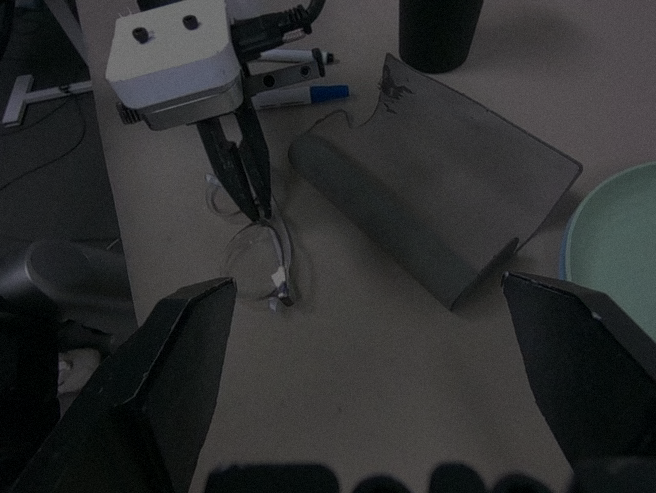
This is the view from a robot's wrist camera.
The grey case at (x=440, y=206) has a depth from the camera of 26.6 centimeters.
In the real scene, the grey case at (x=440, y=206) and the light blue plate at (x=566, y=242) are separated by 8.0 centimeters, point to point.
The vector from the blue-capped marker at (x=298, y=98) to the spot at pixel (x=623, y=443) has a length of 31.0 centimeters.
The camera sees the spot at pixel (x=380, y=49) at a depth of 35.9 centimeters.
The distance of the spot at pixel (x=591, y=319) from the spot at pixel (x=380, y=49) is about 34.2 centimeters.
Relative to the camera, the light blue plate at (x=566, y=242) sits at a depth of 20.5 centimeters.
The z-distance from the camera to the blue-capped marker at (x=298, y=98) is 32.7 centimeters.
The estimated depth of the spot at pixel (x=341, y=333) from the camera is 23.6 centimeters.
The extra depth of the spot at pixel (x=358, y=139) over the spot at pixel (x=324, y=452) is 9.6 centimeters.
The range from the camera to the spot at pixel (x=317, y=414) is 21.6 centimeters.
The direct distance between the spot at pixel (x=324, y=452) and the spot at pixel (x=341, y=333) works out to 6.3 centimeters.
